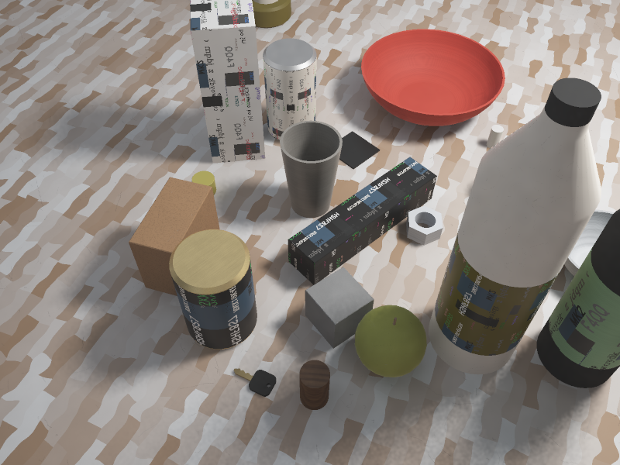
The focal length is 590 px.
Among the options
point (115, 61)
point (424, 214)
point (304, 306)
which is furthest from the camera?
point (115, 61)

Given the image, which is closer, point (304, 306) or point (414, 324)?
point (414, 324)

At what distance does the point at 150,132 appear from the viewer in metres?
0.813

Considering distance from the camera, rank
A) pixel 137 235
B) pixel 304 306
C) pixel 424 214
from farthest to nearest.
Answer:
1. pixel 424 214
2. pixel 304 306
3. pixel 137 235

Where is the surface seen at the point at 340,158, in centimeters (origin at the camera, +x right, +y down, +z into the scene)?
(4.0, -9.7, 77.9)

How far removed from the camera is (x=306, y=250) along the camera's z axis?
633mm

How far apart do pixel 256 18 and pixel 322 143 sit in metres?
0.378

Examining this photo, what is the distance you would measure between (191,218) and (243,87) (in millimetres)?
180

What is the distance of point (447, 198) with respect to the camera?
738 mm

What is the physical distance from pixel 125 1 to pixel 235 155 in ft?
1.482

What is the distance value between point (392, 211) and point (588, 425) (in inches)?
11.49

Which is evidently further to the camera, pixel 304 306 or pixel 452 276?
pixel 304 306

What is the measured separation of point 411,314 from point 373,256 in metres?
0.126

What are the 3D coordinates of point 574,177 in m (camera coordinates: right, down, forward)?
(0.177, -0.037, 0.396)

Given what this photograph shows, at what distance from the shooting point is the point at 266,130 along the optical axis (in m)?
0.816

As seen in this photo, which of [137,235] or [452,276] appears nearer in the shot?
[452,276]

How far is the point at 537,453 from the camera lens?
0.540 metres

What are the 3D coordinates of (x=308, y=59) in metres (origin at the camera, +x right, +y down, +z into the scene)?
(-0.002, -0.209, 0.715)

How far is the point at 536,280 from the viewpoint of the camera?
0.462m

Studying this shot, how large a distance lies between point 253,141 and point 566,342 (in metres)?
0.431

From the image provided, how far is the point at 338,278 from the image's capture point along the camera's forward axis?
23.69 inches

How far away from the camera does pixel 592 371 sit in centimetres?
55.3

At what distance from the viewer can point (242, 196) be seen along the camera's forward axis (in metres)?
0.739
